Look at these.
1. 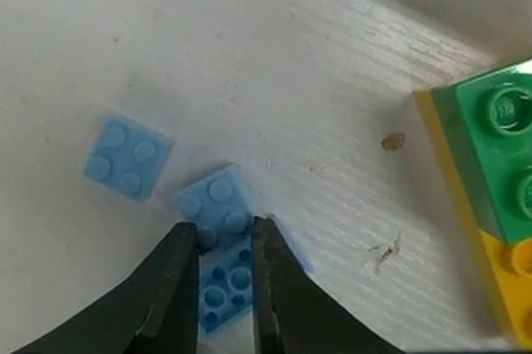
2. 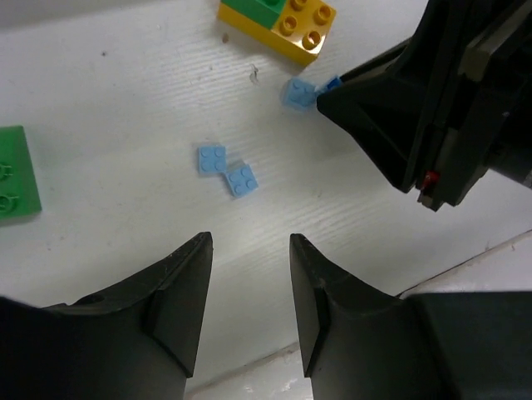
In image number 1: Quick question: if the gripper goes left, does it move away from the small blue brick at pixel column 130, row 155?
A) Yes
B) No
B

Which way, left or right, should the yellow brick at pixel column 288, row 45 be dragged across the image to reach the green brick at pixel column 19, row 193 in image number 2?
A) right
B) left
B

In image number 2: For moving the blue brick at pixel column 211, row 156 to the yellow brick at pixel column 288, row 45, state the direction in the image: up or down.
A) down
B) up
B

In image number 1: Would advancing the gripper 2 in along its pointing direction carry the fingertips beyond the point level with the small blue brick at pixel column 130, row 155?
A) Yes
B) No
A

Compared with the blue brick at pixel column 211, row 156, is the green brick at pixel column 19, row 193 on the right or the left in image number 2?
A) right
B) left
B

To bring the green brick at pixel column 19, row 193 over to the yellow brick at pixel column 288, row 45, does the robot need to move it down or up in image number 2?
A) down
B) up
B

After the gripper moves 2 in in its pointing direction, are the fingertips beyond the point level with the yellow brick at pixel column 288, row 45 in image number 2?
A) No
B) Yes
A

